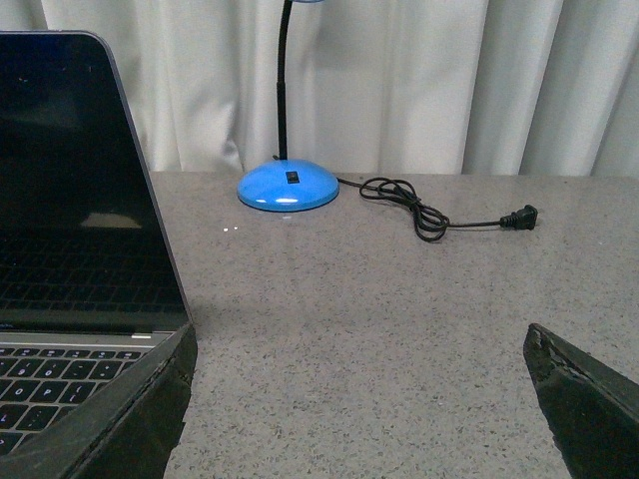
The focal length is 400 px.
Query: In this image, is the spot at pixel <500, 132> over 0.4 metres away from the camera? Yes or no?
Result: yes
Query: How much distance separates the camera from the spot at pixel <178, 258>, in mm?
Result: Its depth is about 428 millimetres.
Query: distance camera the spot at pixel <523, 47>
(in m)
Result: I'd estimate 0.541 metres.
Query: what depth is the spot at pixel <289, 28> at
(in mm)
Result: Its depth is about 516 millimetres.
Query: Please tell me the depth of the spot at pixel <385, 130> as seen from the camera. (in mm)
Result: 621 millimetres, roughly.
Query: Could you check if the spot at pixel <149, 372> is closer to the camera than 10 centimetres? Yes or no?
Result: yes
